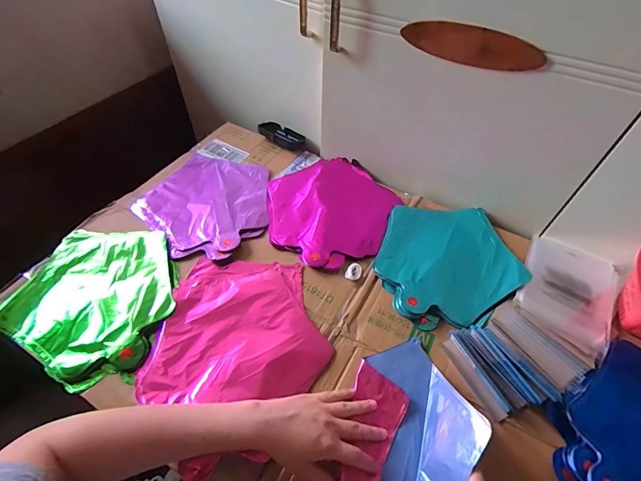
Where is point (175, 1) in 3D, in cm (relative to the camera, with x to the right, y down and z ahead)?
(-36.4, -59.7, 88.0)

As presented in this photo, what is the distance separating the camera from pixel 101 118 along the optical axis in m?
0.931

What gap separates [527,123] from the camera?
60.5 centimetres

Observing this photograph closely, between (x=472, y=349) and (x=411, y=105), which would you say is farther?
(x=411, y=105)

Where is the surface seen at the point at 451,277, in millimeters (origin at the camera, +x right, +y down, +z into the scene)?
(212, 60, 570)

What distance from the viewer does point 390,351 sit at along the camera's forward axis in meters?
0.498

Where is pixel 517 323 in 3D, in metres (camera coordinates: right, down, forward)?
(0.286, 0.121, 0.510)

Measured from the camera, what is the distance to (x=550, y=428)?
0.442 m

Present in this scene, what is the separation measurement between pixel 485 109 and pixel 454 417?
19.55 inches

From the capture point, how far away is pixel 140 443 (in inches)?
13.34

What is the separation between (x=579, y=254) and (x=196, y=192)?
2.334 feet

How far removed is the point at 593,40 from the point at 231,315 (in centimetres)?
71.4

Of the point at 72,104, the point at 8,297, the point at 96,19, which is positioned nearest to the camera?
the point at 8,297

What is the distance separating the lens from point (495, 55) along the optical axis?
0.483 metres

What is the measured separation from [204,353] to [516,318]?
1.468 ft

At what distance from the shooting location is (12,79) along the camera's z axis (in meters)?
0.831

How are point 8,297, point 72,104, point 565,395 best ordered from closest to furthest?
point 565,395 → point 8,297 → point 72,104

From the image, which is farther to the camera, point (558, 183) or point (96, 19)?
point (96, 19)

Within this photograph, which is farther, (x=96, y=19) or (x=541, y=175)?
(x=96, y=19)

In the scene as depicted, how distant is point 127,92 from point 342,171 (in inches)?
26.82

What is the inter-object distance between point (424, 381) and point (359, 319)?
12.1 cm

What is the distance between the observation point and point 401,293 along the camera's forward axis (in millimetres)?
538

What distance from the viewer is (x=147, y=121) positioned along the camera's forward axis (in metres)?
1.005
